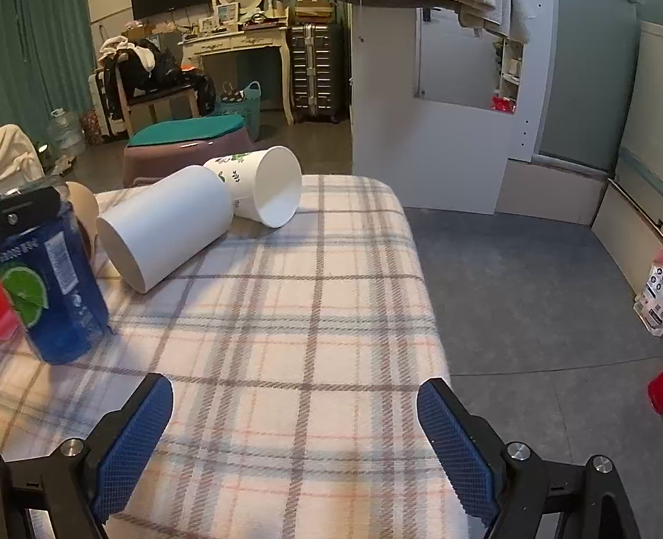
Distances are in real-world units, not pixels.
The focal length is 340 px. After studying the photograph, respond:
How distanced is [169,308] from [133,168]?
25.52 inches

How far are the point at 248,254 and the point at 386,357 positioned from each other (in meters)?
0.144

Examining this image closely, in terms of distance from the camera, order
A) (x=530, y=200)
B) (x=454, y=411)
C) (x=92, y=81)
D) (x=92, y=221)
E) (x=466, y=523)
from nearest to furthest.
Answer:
(x=454, y=411) → (x=466, y=523) → (x=92, y=221) → (x=530, y=200) → (x=92, y=81)

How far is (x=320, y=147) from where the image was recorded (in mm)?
1855

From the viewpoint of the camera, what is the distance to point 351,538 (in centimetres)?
11.9

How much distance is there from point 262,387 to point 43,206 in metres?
0.158

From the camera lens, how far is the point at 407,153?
1.169 meters

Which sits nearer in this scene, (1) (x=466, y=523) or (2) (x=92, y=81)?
(1) (x=466, y=523)

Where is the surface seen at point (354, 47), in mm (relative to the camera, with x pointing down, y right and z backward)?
(-715, 93, -923)

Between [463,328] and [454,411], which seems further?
[463,328]

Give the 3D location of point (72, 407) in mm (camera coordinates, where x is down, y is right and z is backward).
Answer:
(89, -166, -157)

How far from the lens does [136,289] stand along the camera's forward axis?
0.775 feet

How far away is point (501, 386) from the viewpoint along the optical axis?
28.86 inches

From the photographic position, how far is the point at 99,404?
0.533 ft

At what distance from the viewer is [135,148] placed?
2.256ft

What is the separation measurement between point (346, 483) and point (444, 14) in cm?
141.8

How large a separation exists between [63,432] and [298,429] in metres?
0.152

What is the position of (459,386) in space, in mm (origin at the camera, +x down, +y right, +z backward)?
(276, 317, -742)

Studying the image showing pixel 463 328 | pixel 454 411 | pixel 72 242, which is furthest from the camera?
pixel 463 328

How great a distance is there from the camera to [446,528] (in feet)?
0.393

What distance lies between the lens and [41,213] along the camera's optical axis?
0.122 m

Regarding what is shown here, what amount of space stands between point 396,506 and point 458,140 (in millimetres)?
1228
